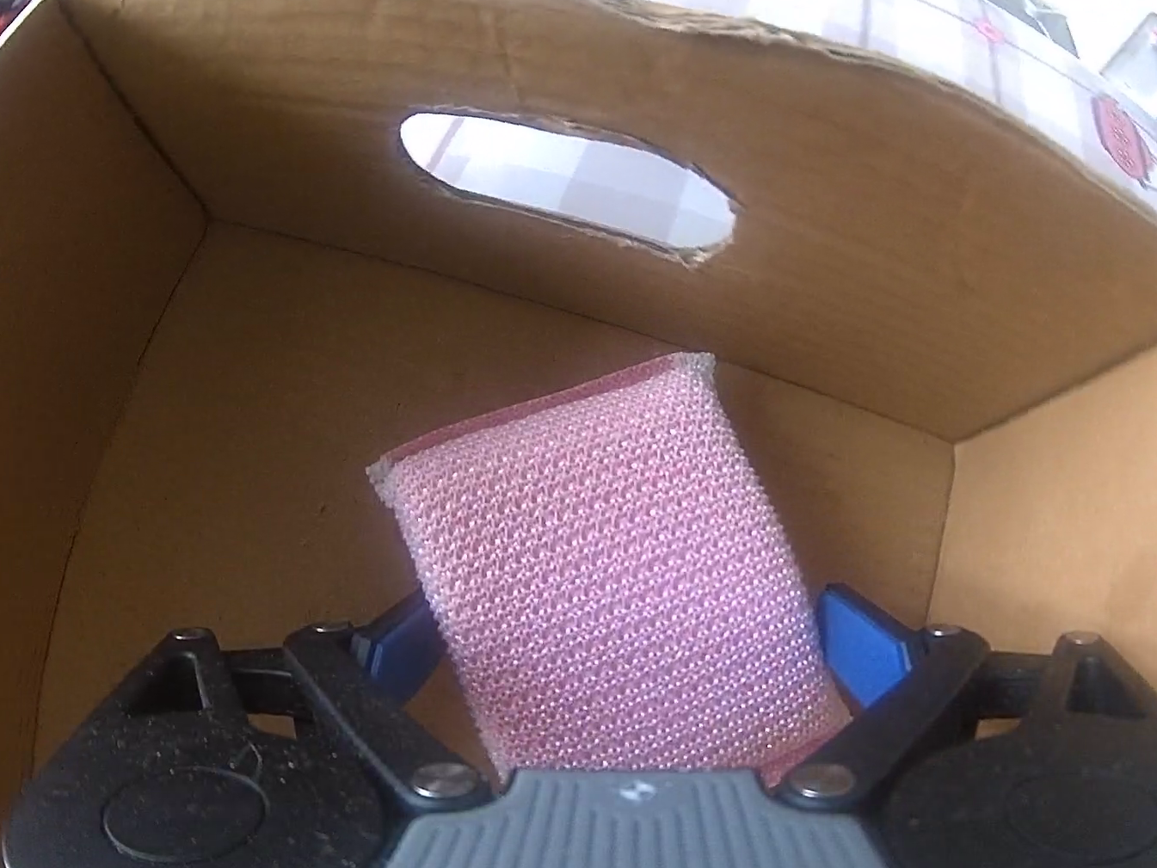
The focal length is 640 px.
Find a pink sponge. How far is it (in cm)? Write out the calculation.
Location: (597, 545)
Edge pixels: (456, 666), (782, 534)
Apparent size = √((782 - 456)² + (666 - 534)²) = 352 px
True size ≈ 7.5 cm
Depth = focal length · true size / apparent size = 640 · 7.5 / 352 = 13.6 cm
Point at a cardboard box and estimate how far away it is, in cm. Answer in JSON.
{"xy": [1004, 405], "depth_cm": 16.4}
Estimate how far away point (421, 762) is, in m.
0.06
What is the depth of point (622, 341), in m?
0.19
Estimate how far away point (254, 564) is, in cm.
16.4
